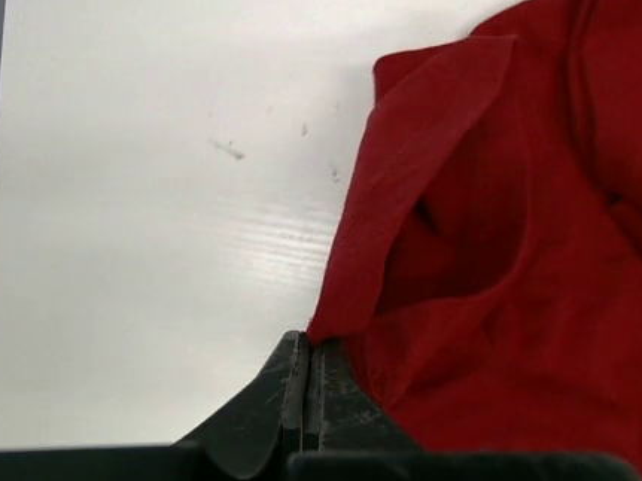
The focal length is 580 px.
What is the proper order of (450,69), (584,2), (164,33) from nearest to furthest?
(450,69)
(584,2)
(164,33)

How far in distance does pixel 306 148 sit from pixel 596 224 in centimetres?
14.2

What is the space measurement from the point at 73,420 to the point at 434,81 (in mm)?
248

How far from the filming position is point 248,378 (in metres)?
0.29

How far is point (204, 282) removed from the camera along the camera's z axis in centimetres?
29.7

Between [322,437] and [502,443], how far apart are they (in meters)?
0.21

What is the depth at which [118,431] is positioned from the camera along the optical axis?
30.4 centimetres

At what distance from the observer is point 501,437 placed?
0.870 feet

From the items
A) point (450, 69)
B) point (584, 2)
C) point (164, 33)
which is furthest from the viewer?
point (164, 33)

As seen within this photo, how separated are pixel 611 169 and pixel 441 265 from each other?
0.09 metres

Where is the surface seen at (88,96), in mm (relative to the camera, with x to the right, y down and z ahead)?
(-117, -73, 303)

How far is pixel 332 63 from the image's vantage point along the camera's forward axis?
289mm

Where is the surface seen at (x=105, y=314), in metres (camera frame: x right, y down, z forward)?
(-0.112, 0.039, 0.304)

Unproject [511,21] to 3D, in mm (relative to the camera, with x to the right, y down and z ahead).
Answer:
(85, -97, 262)

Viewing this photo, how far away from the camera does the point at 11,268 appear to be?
12.20 inches

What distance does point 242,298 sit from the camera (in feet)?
0.97

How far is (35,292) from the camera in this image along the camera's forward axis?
308 millimetres

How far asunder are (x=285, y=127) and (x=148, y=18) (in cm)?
8.8

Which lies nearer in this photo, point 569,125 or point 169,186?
point 569,125

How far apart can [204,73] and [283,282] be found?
0.11 metres

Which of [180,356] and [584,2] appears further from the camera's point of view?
[180,356]

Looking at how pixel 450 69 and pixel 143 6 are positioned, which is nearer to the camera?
pixel 450 69

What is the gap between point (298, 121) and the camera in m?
0.29
